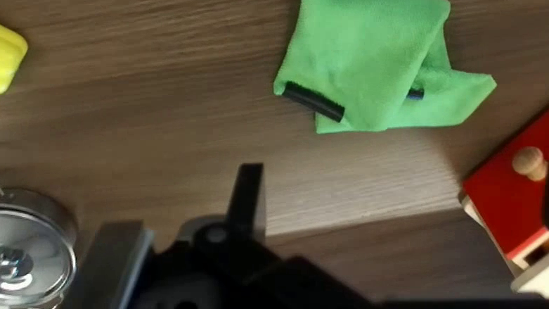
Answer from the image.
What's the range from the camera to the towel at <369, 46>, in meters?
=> I'd say 0.357m.
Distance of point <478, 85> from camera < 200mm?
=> No.
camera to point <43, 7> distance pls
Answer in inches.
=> The depth is 14.4in.
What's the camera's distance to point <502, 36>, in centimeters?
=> It's roughly 38.2cm from the lens.
